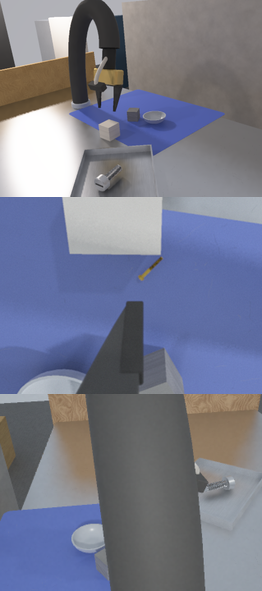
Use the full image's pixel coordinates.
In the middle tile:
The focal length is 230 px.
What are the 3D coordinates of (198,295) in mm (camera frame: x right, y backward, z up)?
(58, -187, 0)

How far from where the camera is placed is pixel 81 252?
5.05 inches

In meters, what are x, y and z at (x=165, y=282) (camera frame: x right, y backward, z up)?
(0.029, -0.185, 0.011)

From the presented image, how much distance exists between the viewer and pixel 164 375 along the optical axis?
182 mm

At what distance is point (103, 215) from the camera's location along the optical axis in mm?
118

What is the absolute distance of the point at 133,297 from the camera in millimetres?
194

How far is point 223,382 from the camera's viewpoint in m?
0.223

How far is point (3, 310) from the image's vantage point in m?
0.211

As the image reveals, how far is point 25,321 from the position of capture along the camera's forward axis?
21.3 centimetres

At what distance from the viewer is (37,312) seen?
8.20 inches
